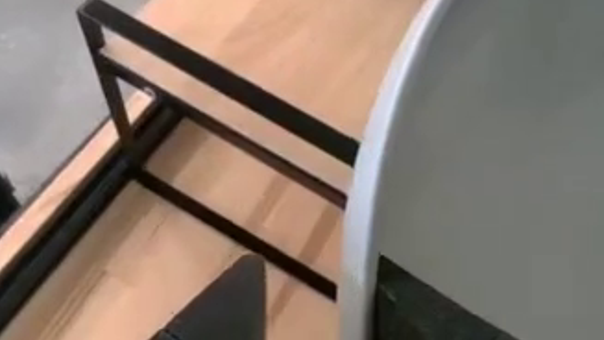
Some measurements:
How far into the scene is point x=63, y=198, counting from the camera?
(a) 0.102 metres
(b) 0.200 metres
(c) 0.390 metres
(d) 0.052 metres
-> c
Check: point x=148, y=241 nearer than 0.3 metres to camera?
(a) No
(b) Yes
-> a
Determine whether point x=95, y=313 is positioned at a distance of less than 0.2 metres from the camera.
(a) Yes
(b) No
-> b
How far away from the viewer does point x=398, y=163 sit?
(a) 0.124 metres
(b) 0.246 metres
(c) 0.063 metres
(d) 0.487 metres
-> a
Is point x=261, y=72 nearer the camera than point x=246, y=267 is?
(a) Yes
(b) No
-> b
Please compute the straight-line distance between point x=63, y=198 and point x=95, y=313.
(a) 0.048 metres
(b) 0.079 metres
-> b
